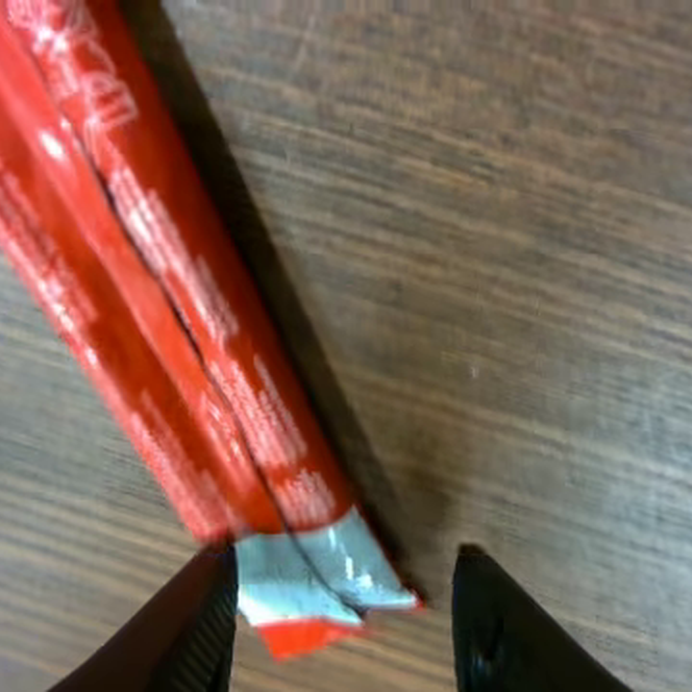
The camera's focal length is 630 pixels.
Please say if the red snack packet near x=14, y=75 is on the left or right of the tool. Left.
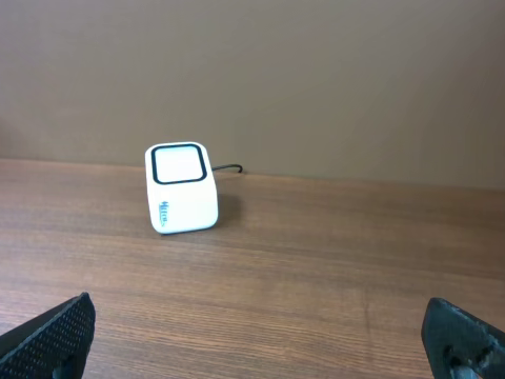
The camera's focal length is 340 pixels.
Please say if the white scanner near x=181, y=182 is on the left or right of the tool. Left.
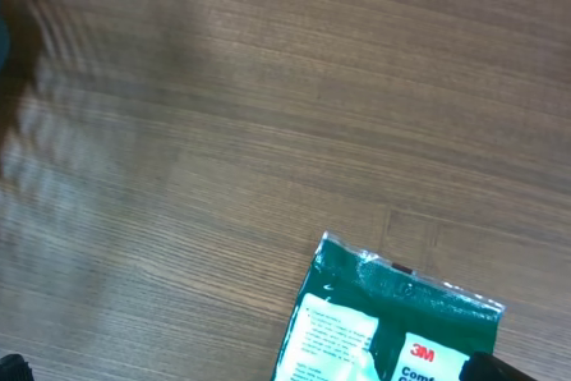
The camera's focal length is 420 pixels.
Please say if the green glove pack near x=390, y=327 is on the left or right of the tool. Right.
